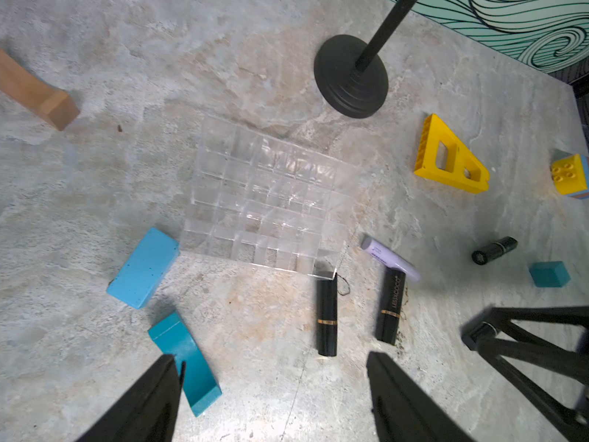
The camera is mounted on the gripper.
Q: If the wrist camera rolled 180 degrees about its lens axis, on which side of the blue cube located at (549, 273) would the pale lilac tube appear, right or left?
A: Right.
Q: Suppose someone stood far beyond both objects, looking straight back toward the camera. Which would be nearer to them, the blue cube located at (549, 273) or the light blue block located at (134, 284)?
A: The blue cube.
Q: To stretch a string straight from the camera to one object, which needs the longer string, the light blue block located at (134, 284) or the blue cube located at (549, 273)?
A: The blue cube.
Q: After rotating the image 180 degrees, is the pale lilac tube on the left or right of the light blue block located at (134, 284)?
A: Left.
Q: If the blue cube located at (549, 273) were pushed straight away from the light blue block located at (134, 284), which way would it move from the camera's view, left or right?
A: Right.
